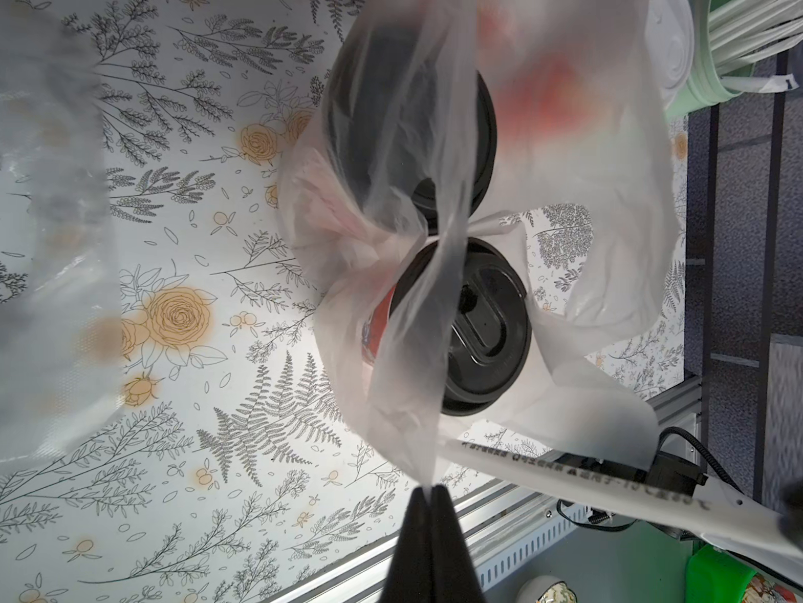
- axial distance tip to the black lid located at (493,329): 89 mm.
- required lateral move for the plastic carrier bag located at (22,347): Left.
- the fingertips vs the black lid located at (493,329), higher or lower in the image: Lower.
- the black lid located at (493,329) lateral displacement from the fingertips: Right: 35 mm.
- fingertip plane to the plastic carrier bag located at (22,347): 125 mm.
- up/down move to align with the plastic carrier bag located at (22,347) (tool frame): Down: 34 mm.
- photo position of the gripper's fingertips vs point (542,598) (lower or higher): Higher.
